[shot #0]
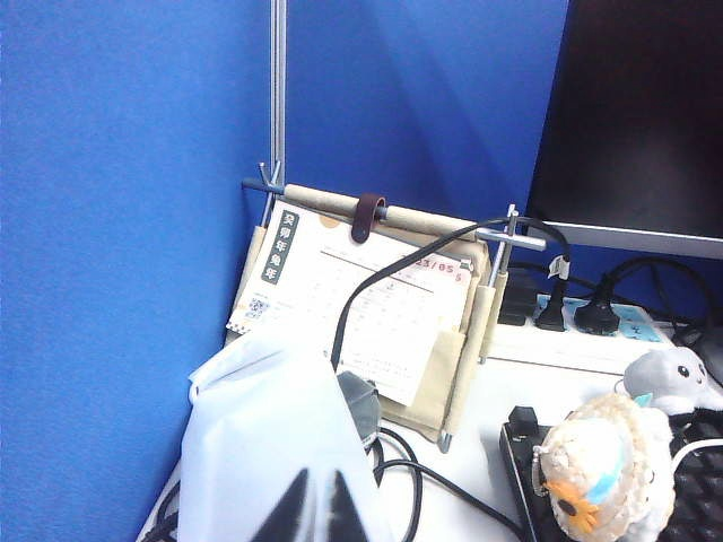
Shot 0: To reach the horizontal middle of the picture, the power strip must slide left.
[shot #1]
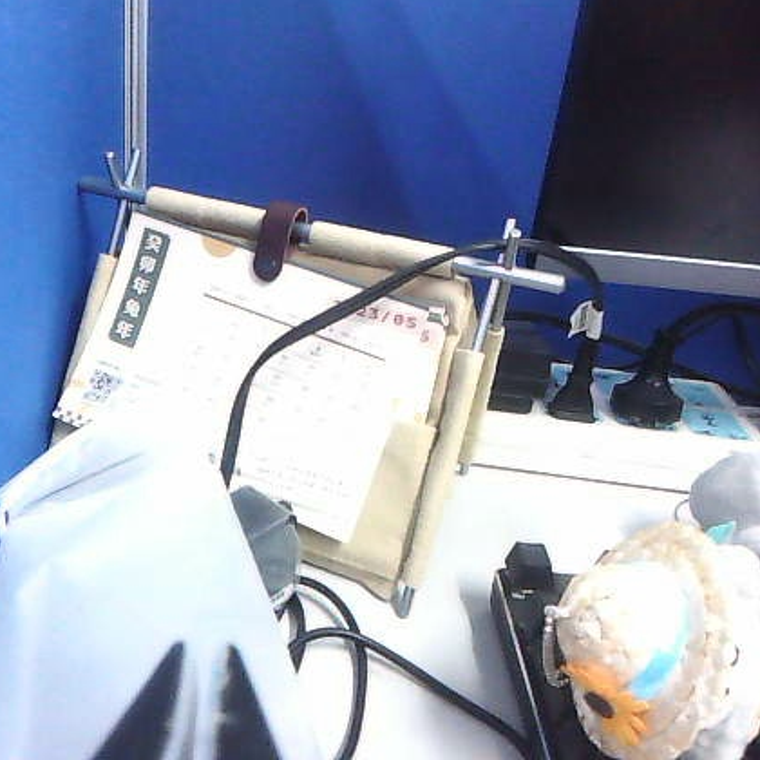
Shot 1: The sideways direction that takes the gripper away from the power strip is left.
